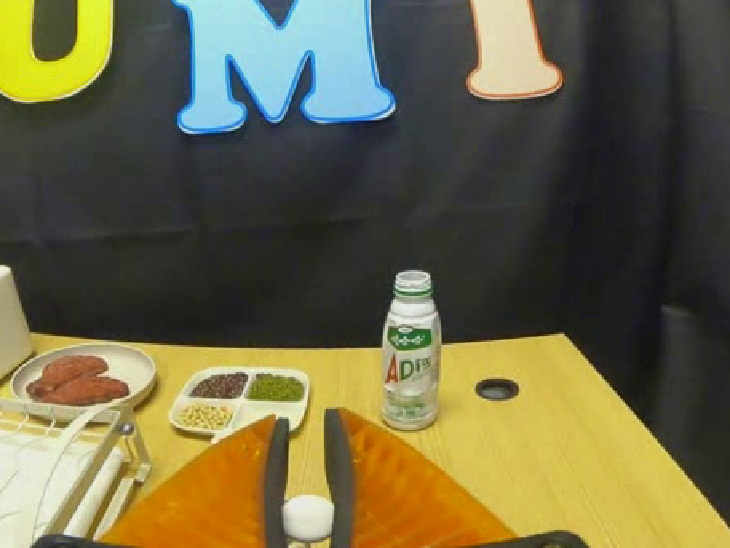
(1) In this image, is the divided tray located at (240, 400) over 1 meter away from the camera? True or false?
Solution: False
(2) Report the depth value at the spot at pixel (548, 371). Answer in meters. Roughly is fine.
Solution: About 0.67 meters
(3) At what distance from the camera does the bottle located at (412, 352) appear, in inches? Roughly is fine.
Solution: About 20 inches
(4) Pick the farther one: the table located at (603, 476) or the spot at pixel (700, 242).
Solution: The spot at pixel (700, 242)
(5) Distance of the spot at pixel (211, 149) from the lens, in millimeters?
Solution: About 760 millimeters
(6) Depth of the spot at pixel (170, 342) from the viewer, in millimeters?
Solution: About 849 millimeters
